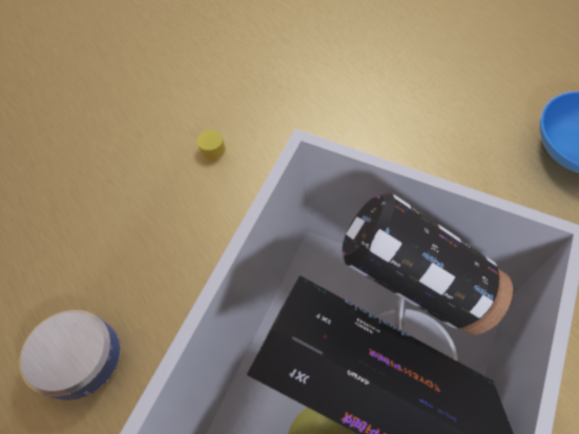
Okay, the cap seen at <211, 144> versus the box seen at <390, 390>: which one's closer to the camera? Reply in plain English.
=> Between the cap seen at <211, 144> and the box seen at <390, 390>, the one closer to the camera is the box.
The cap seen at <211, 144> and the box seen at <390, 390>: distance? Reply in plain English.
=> The straight-line distance between the cap seen at <211, 144> and the box seen at <390, 390> is 421 mm.
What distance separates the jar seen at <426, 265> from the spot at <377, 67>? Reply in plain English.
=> In the real scene, the jar seen at <426, 265> and the spot at <377, 67> are separated by 436 mm, point to point.
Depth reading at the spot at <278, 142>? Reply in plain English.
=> Seen from the camera, the spot at <278, 142> lies at a depth of 634 mm.
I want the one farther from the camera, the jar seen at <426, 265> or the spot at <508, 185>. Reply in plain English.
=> Of the pair the jar seen at <426, 265> and the spot at <508, 185>, the one farther out is the spot at <508, 185>.
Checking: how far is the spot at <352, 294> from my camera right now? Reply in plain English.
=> From the viewpoint of this photo, the spot at <352, 294> is 516 mm away.
